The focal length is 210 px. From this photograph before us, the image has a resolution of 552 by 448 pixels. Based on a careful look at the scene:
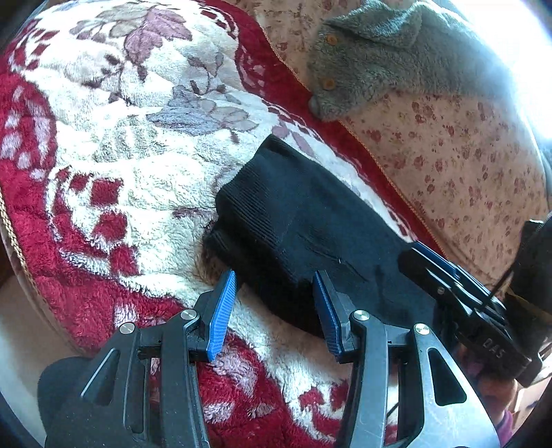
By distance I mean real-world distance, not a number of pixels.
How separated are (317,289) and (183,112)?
0.228 m

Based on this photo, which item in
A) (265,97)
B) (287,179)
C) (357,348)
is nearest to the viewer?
(357,348)

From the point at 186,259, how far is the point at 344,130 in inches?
15.25

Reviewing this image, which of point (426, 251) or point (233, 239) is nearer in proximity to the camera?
point (233, 239)

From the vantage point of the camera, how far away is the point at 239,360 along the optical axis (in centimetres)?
10.8

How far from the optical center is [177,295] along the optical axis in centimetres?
11.5

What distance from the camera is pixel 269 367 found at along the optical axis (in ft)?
0.381

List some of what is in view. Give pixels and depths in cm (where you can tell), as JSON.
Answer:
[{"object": "pink flowered cover", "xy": [459, 162]}, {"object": "black pants", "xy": [297, 221], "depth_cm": 14.1}]

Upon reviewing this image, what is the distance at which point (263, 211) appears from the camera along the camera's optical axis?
5.06 inches

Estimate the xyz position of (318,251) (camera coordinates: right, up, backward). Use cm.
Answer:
(3.0, -1.7, -13.9)

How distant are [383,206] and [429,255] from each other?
0.571 ft

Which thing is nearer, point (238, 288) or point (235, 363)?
point (235, 363)

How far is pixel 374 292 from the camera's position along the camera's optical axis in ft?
0.481

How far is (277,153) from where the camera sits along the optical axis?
16.7 centimetres

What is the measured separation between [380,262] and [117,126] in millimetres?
284

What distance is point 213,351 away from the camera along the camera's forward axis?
68 millimetres

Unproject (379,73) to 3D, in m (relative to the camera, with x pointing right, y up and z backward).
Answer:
(0.205, 0.294, -0.292)

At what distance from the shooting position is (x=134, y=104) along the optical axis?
0.177m
